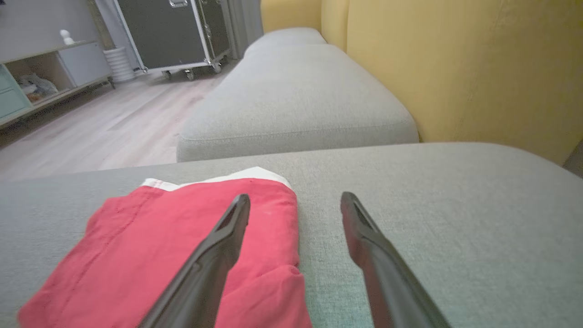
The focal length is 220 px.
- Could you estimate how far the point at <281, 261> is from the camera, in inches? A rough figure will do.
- It's roughly 6 inches from the lens.
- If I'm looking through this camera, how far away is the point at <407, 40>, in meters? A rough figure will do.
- 0.55 meters.
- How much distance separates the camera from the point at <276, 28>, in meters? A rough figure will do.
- It's about 2.24 meters away.
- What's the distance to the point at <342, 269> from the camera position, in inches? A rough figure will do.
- Roughly 7 inches from the viewpoint.
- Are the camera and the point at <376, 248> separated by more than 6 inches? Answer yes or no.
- No.
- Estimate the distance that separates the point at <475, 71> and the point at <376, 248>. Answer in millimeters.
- Around 463 millimeters.
